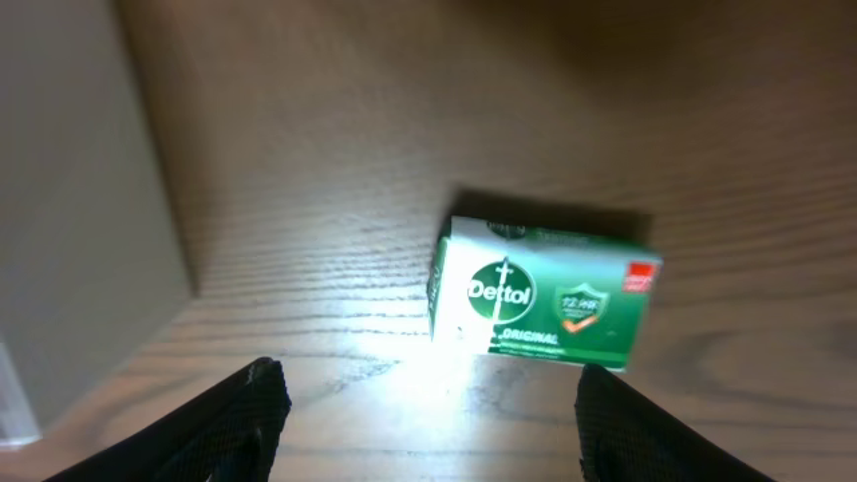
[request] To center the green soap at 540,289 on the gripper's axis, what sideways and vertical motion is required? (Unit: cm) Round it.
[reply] 5 cm right / 2 cm down
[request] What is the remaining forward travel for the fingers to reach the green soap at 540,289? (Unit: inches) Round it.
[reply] roughly 3 in
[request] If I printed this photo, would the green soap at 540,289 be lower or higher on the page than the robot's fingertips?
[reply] higher
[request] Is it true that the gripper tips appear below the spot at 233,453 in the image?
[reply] no
